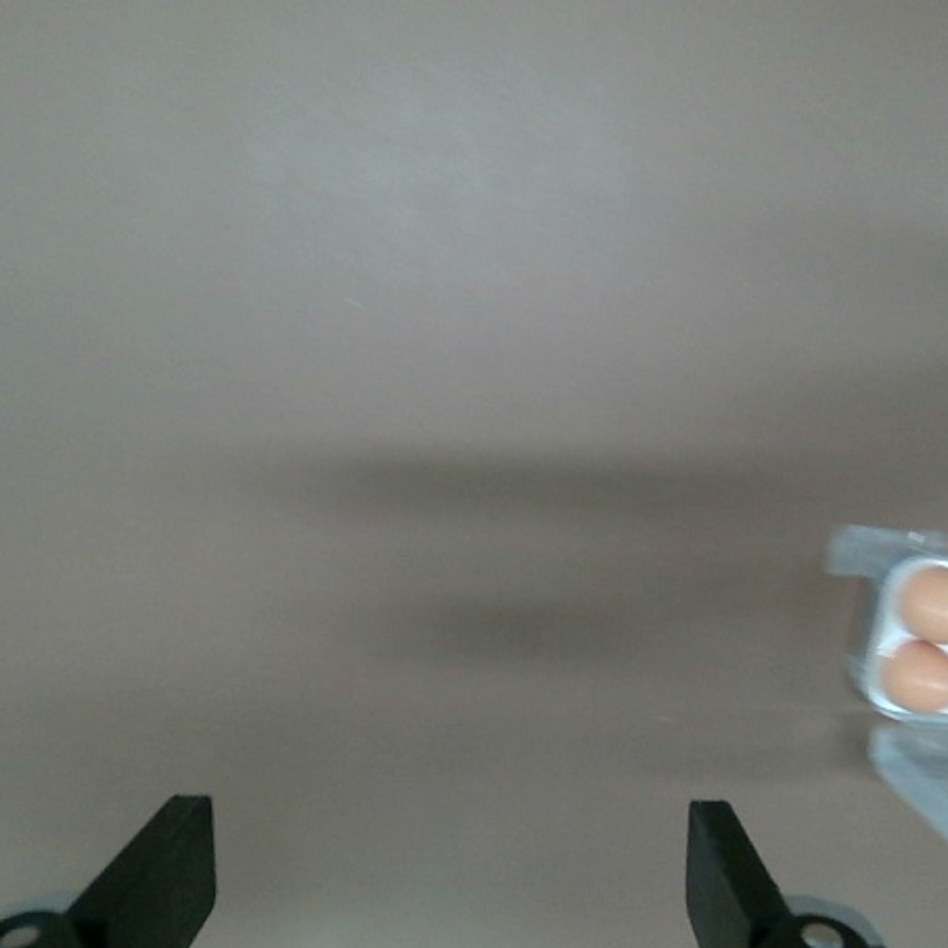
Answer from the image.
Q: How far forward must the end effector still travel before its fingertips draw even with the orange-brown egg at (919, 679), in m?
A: approx. 0.286 m
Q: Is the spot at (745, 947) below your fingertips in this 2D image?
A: yes
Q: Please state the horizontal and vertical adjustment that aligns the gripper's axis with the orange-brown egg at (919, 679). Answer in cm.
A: 24.3 cm right and 5.7 cm down
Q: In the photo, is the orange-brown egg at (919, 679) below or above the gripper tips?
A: above
